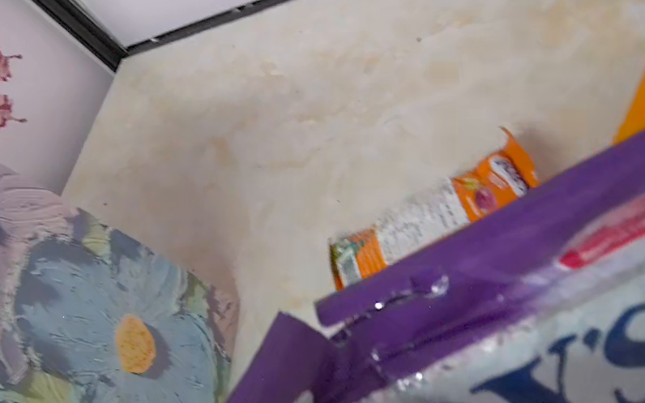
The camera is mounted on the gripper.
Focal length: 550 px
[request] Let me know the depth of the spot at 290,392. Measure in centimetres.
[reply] 9.0 centimetres
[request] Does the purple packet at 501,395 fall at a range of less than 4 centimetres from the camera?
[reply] No
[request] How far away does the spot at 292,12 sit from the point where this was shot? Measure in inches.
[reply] 25.1 inches
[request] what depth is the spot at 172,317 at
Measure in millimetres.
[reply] 388 millimetres
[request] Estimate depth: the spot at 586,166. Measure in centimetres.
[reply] 10.3 centimetres
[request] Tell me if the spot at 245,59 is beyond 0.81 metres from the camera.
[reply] No
